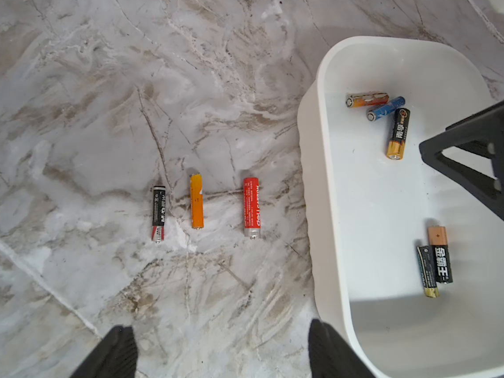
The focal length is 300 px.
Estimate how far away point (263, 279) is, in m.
0.26
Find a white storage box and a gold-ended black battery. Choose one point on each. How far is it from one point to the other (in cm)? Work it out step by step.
White storage box: at (426, 343), depth ≈ 25.5 cm
Gold-ended black battery: at (403, 114), depth ≈ 29.8 cm
Offset in the image plane ≈ 19.1 cm
Depth offset = 29.8 − 25.5 = 4.3 cm
Straight-line distance = √(offset in the image plane² + depth offset²) = √(19.1² + 4.3²) = 19.6 cm
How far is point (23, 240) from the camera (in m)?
0.23
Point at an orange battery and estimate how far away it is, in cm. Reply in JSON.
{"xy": [197, 199], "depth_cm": 24.7}
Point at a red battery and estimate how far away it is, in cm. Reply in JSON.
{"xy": [249, 185], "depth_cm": 25.6}
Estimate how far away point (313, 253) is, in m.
0.25
